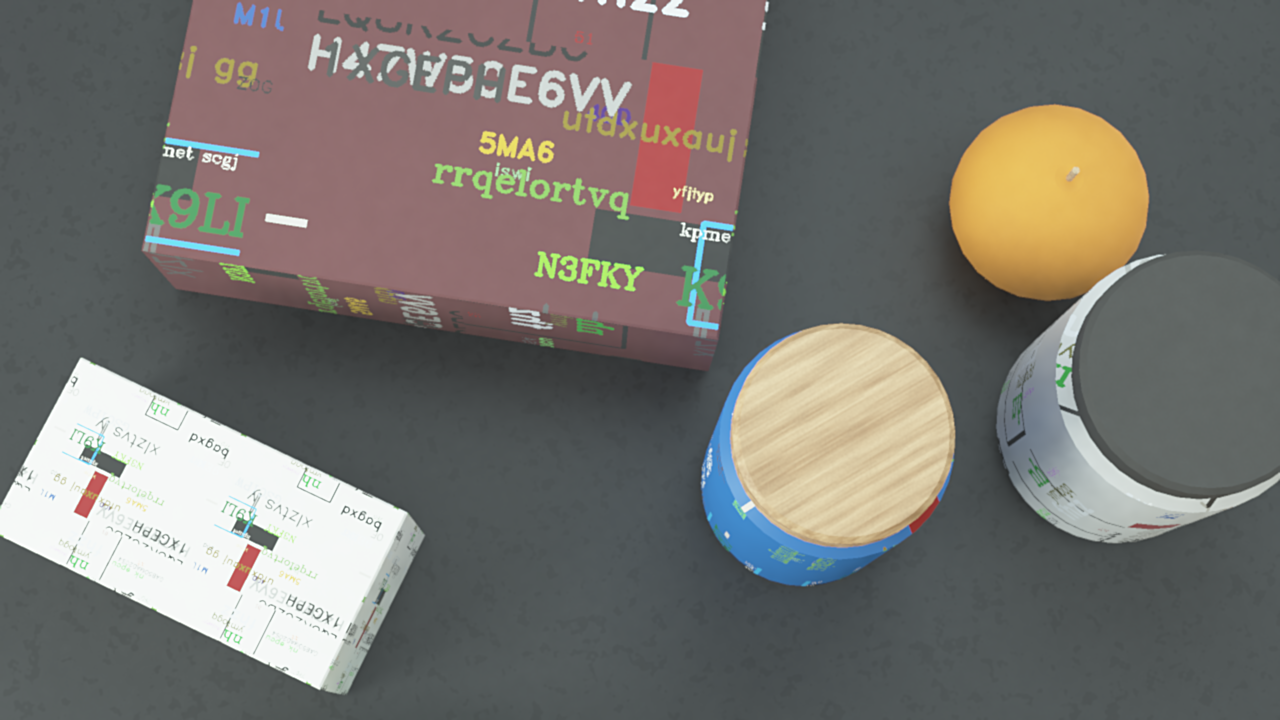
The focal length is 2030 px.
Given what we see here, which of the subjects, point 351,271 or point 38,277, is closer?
point 351,271

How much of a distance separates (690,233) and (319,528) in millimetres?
164

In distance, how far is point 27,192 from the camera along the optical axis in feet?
2.534

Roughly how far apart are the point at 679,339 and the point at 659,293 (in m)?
0.019

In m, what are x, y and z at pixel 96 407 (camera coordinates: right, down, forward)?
(-0.183, 0.016, 0.683)

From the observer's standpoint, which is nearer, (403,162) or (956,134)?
(403,162)

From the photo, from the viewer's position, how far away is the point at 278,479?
2.231 feet

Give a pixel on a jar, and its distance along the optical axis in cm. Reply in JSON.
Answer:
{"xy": [1149, 399], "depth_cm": 64.1}

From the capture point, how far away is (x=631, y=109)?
72.1 centimetres

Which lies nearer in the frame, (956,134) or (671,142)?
(671,142)

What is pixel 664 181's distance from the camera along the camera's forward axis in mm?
716

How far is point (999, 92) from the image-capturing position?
789 mm

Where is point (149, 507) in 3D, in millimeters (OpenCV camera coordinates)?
(-164, 49, 677)

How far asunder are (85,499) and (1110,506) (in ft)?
1.127

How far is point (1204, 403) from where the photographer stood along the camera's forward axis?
0.642 meters

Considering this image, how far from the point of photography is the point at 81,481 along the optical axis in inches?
26.71

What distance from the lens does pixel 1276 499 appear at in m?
0.762

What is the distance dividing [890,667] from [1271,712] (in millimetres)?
141
